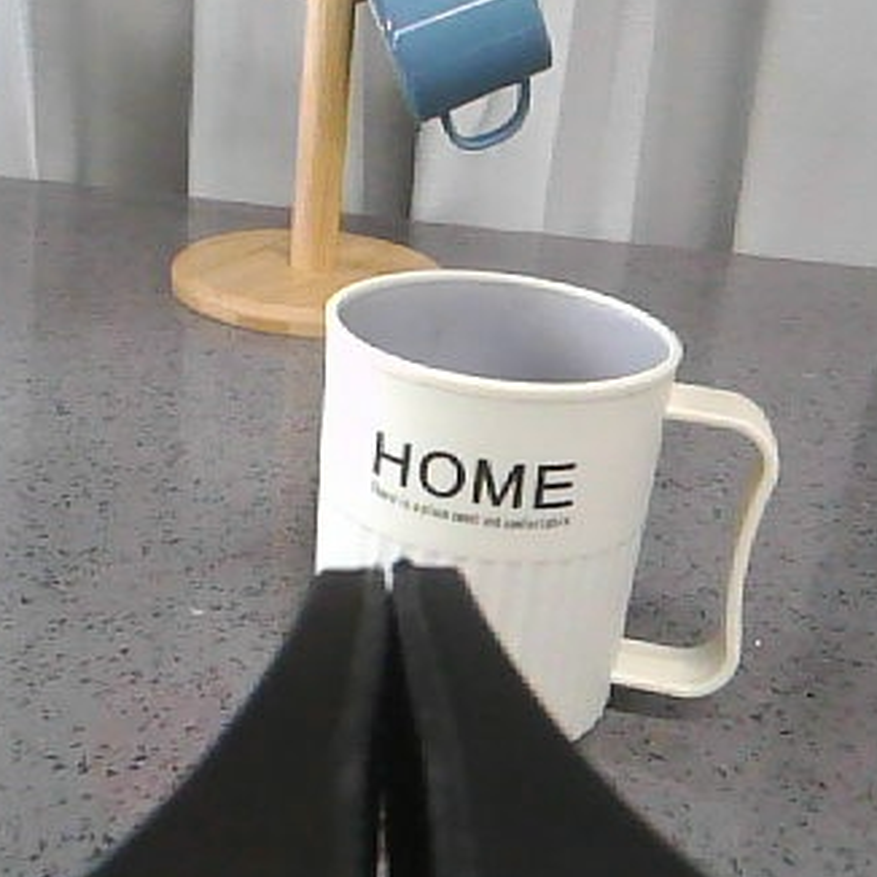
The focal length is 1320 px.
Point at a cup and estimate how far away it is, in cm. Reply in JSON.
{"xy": [496, 407], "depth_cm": 27.4}
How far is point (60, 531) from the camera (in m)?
0.40
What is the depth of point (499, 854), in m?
0.07
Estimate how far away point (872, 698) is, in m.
0.35
